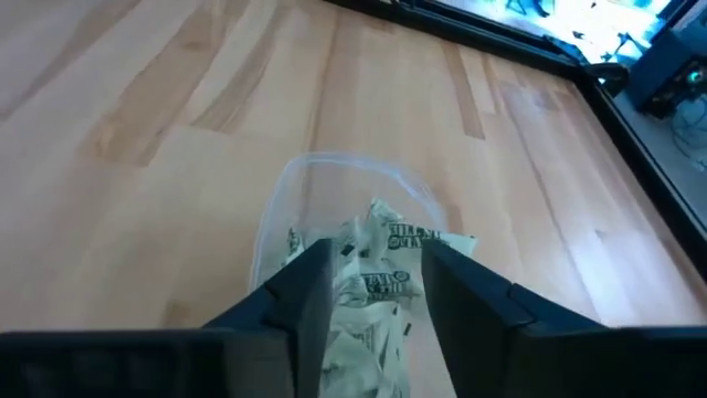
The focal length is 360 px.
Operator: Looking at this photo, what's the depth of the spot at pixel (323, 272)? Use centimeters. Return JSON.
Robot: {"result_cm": 8.7}
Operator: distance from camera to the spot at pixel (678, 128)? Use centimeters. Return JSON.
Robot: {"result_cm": 263.1}
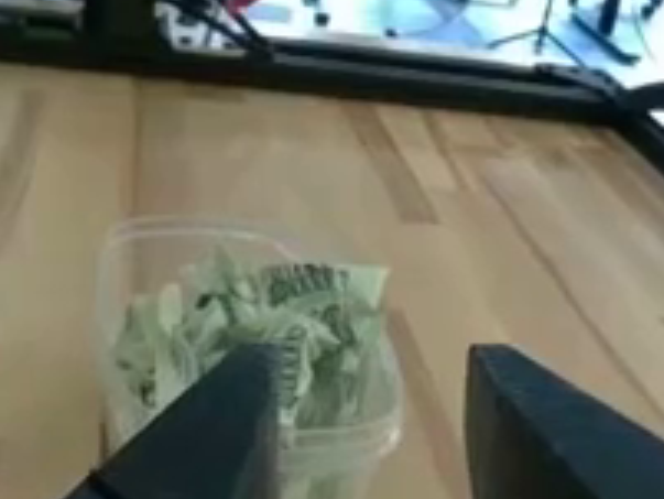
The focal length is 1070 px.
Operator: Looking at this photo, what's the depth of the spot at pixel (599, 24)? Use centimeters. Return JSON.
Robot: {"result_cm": 424.5}
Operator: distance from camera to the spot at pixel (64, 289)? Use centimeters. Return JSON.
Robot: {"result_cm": 45.3}
